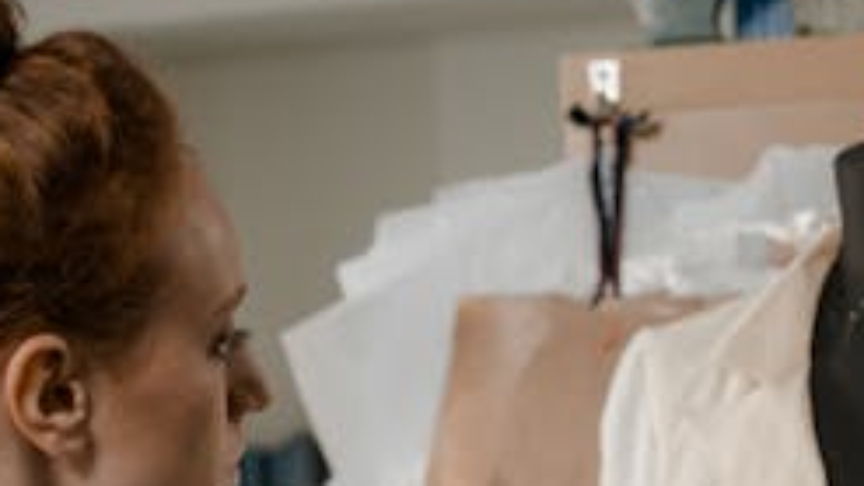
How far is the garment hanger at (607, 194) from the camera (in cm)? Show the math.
Endpoints: (587, 65), (620, 295)
Real size ≈ 21.5 cm
Size in pixels = √((620 - 587)² + (295 - 65)²) = 232 px
Focal length ≈ 2270 px
Depth = focal length × real size / size in pixels = 2270 × 21.5 / 232 = 210.4 cm
